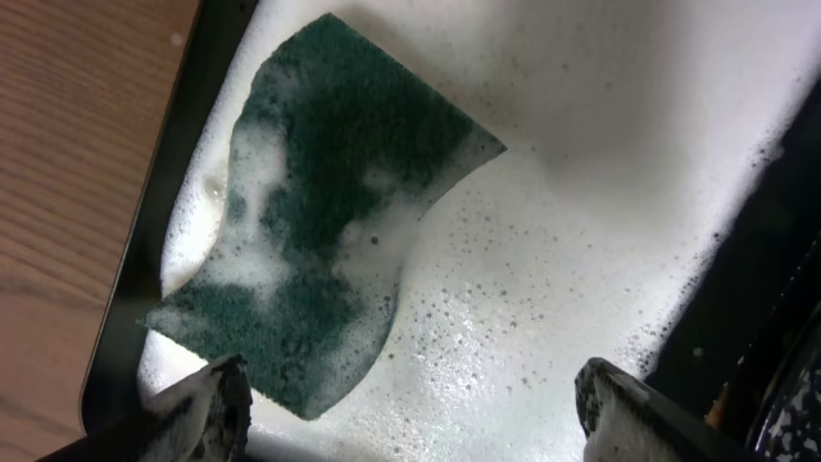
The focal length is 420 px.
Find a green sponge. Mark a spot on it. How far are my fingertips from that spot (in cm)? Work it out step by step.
Where the fingertips would meet: pixel (408, 379), depth ≈ 9.5 cm
Green sponge: pixel (321, 231), depth ≈ 13.9 cm
Ahead = object depth - fingertip depth = 13.9 - 9.5 = 4.4 cm
Right of the fingertips ≈ -2.9 cm
Down from the fingertips ≈ -3.4 cm
Distance = √(ahead² + right² + down²) = √(4.4² + (-2.9)² + (-3.4)²) = 6.3 cm
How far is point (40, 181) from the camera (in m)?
0.17
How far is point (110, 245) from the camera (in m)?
0.17
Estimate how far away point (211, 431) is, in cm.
8.1
